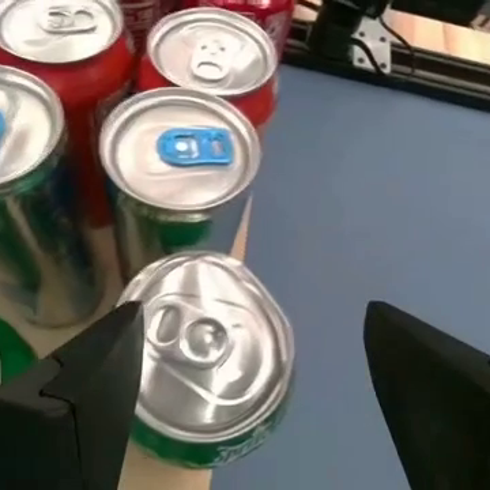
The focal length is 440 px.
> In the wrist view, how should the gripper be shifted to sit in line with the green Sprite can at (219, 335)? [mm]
10 mm left and 2 mm down
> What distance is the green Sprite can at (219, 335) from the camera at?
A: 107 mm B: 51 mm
A: 107 mm
